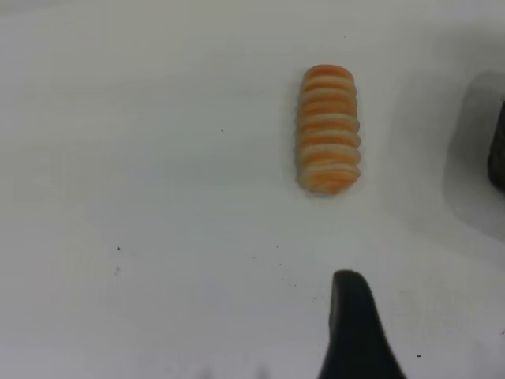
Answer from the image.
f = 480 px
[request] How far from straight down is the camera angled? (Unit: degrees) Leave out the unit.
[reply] 23
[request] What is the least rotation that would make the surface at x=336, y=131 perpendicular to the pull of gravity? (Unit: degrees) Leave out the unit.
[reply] 4
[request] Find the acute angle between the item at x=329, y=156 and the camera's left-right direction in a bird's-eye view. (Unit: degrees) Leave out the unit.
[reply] 88
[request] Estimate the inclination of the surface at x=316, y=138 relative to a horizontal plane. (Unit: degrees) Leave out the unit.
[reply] 23
